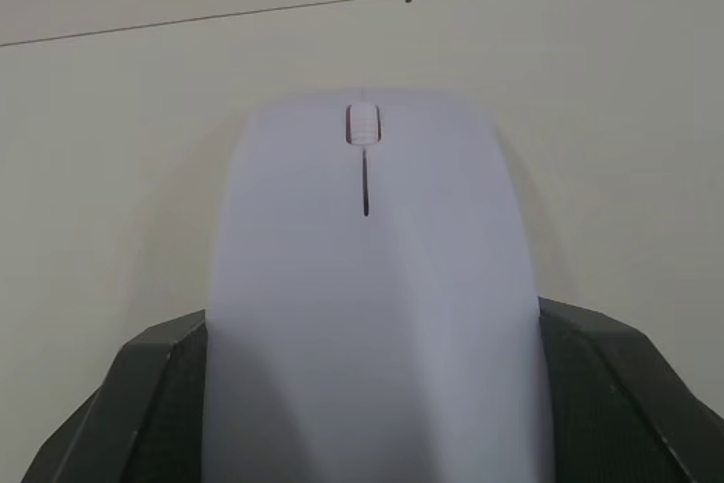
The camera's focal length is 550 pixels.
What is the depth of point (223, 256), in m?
0.097
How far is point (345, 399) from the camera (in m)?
0.079
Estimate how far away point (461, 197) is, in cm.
9.9
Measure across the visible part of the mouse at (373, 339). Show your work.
Real size ≈ 5.2 cm
Edge pixels: (209, 339), (540, 339)
Size in pixels = 540 − 209 = 331 px
